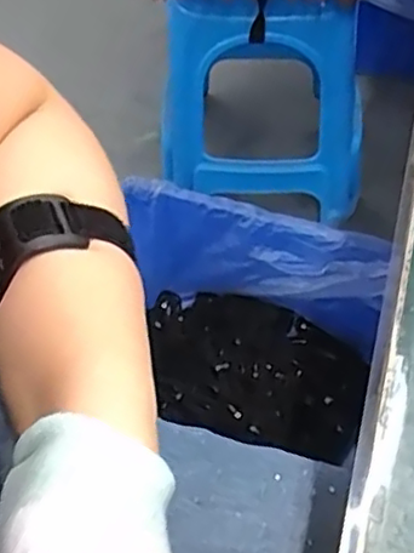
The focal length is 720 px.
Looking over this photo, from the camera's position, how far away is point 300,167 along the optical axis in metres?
1.185

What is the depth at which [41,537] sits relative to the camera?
201mm

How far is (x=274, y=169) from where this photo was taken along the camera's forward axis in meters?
1.198

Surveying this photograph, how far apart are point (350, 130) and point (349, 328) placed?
1.216 feet

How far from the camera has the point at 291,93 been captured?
1.440 metres

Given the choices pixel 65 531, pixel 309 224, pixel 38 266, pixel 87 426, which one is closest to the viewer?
pixel 65 531

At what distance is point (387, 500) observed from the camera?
28.7 centimetres

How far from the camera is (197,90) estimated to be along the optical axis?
112.1cm

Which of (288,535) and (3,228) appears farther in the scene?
(288,535)

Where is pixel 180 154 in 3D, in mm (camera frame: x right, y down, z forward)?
(-44, -207, 1215)

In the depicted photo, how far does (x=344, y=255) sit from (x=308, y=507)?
552 mm

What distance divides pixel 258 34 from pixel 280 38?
0.032 metres

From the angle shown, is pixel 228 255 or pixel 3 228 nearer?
pixel 3 228

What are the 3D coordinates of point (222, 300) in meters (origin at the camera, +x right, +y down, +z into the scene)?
(0.024, 0.037, 1.127)

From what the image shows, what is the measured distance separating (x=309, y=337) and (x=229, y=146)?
48.4 centimetres

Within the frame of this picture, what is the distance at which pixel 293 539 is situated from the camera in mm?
465

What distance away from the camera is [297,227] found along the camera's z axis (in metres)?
1.007

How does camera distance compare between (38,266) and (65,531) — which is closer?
(65,531)

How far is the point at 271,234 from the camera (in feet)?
3.364

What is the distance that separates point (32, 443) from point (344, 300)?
0.836 meters

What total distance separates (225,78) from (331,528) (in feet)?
3.832

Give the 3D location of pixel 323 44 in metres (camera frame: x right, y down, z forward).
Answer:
(0.169, -0.336, 1.029)

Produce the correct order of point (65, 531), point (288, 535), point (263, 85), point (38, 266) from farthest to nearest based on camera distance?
point (263, 85), point (288, 535), point (38, 266), point (65, 531)
